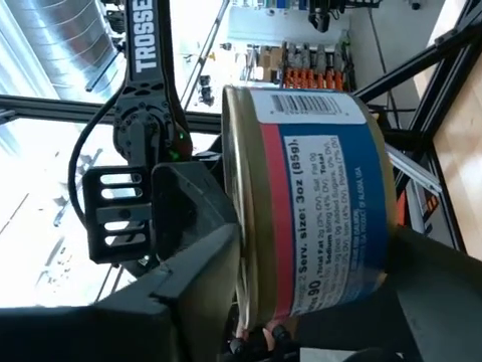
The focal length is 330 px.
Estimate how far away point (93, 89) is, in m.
1.932
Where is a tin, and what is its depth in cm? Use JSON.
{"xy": [309, 171], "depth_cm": 9.3}
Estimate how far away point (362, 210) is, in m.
0.095
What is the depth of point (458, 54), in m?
0.485
